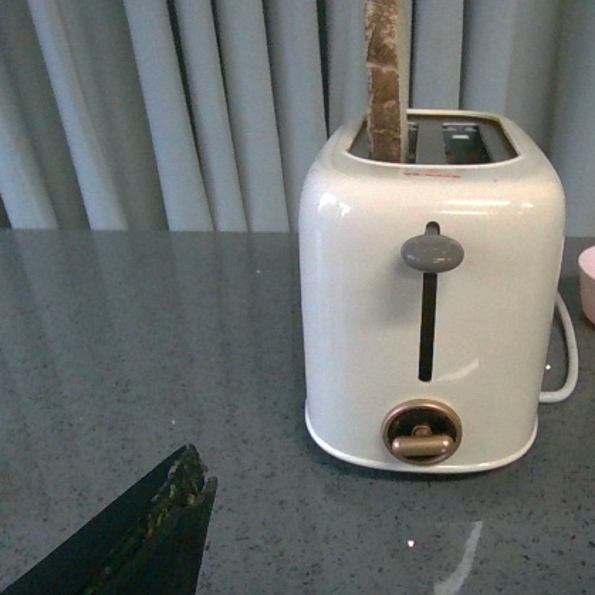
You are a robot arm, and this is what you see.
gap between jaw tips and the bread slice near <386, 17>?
About 24.9 centimeters.
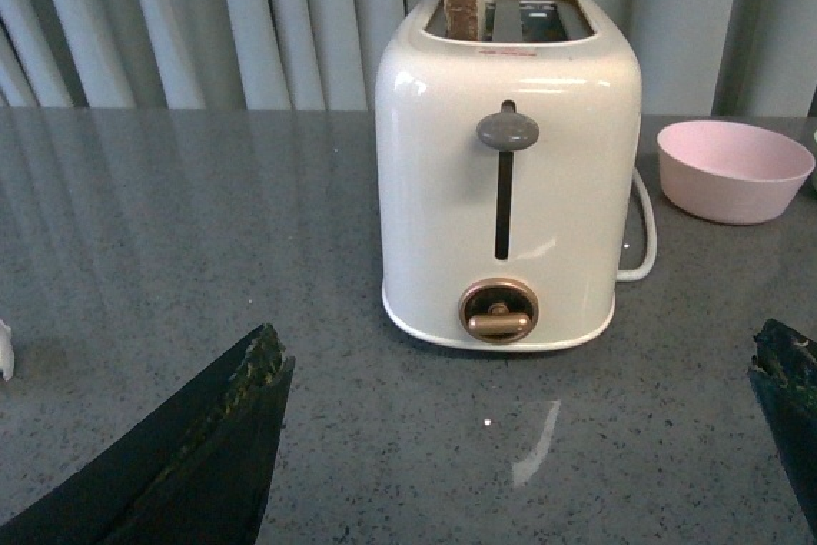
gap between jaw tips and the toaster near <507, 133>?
About 12.3 centimeters.
